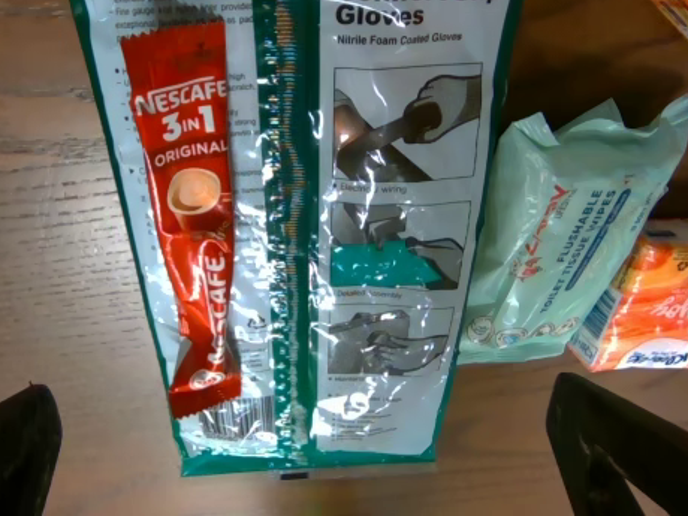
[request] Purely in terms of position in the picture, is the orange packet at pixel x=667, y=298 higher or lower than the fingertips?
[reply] Higher
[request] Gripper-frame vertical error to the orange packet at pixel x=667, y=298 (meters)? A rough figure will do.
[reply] down: 0.04
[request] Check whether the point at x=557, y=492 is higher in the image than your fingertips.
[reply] No
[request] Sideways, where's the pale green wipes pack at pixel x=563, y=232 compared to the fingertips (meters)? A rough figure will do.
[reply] right: 0.10
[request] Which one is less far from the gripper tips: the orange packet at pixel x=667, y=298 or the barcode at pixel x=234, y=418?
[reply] barcode
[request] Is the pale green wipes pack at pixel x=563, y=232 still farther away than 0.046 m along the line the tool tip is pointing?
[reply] Yes
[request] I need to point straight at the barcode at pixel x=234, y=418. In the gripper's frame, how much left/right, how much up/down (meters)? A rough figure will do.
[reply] left: 0.03 and down: 0.10
